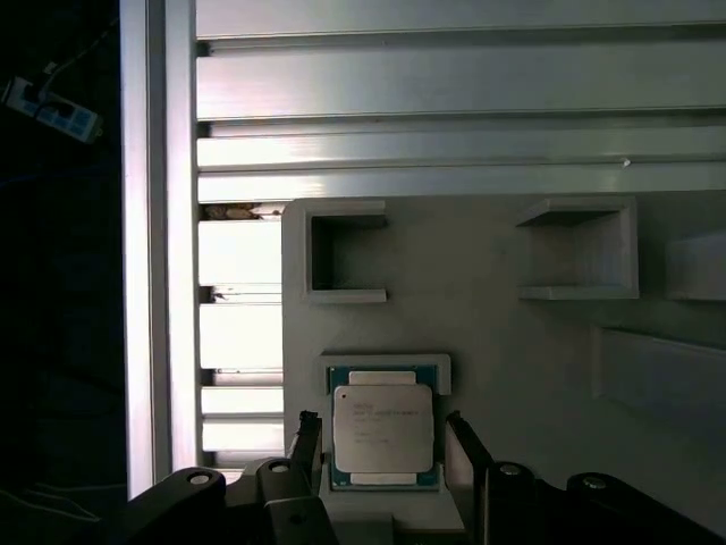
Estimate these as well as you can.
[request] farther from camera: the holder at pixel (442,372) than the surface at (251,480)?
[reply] Yep.
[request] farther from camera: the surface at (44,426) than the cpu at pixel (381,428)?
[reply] Yep.
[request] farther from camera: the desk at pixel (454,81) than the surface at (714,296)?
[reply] Yep.
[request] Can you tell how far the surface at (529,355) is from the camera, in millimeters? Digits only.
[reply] 203
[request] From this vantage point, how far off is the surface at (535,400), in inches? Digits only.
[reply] 8.0
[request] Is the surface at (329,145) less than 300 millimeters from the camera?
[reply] Yep.
